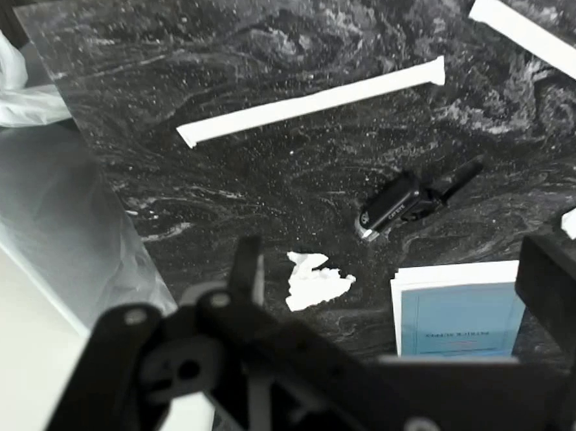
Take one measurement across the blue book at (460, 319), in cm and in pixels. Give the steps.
True span ≈ 15.6 cm
Edge pixels: (401, 320), (521, 318)
Apparent span = √((521 - 401)² + (320 - 318)²) = 120 px
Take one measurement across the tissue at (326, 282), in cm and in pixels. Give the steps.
True span ≈ 7.9 cm
Edge pixels: (288, 281), (351, 283)
Apparent span = √((351 - 288)² + (283 - 281)²) = 63 px
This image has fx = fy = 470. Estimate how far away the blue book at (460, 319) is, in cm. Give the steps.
Distance from the camera = focal length × true span / apparent span = 470 × 15.6 / 120 = 61.1 cm
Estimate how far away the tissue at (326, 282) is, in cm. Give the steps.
Distance from the camera = focal length × true span / apparent span = 470 × 7.9 / 63 = 58.9 cm
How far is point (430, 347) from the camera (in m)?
0.670
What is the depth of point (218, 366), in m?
0.116
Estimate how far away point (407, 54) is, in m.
0.389
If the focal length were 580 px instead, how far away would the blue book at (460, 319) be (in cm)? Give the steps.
Distance from the camera = focal length × true span / apparent span = 580 × 15.6 / 120 = 75.4 cm
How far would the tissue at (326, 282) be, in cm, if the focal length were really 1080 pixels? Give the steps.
Distance from the camera = focal length × true span / apparent span = 1080 × 7.9 / 63 = 135.4 cm
